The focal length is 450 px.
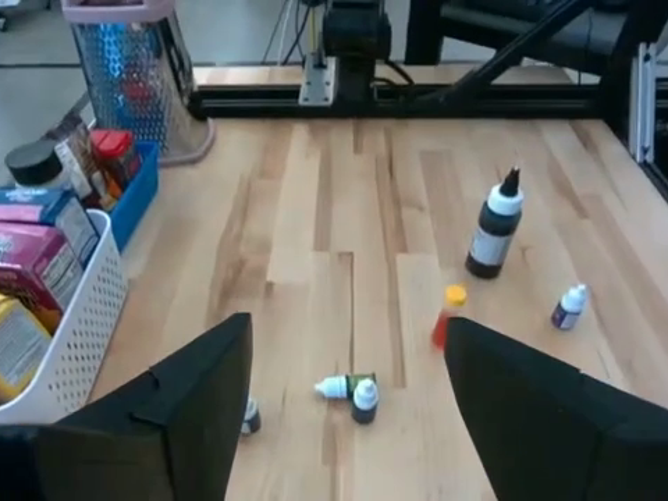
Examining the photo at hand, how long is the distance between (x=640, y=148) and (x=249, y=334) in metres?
0.660

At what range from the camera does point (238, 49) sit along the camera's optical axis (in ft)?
9.407

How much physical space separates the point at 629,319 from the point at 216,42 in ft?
10.135

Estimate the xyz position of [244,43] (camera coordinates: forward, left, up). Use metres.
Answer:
(2.920, 0.589, 1.352)

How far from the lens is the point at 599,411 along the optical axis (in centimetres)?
6.4

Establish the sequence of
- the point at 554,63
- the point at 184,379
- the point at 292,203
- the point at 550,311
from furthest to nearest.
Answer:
1. the point at 554,63
2. the point at 292,203
3. the point at 550,311
4. the point at 184,379

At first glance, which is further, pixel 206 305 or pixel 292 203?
pixel 292 203

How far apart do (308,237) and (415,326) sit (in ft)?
0.506

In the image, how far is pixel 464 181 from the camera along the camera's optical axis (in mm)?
564

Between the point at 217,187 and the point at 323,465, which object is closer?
the point at 323,465

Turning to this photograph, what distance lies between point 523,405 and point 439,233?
0.433 m

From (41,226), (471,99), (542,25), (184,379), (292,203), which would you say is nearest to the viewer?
(184,379)

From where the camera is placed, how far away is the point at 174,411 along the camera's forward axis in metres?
0.061

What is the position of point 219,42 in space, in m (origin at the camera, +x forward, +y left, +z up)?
(2.942, 0.761, 1.376)

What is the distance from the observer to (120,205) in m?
0.450

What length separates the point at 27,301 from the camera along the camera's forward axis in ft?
1.029

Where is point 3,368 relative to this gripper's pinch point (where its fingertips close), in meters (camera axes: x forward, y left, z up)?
(0.165, 0.216, -0.056)

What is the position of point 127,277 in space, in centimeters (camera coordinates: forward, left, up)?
(44.9, 21.2, -2.8)

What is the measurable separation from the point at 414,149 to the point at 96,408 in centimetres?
59.2

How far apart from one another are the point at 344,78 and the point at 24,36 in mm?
3531

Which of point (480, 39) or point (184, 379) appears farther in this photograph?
point (480, 39)

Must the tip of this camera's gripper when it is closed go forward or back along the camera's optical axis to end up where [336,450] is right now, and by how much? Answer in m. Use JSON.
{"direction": "forward", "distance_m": 0.222}

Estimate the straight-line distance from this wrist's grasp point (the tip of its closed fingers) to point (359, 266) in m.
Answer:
0.353

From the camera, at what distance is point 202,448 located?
0.236 ft

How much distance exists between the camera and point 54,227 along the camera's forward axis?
1.047 feet

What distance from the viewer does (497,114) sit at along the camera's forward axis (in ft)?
2.191

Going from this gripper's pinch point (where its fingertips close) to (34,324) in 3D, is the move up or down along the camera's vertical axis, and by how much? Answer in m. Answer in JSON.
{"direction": "down", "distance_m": 0.030}
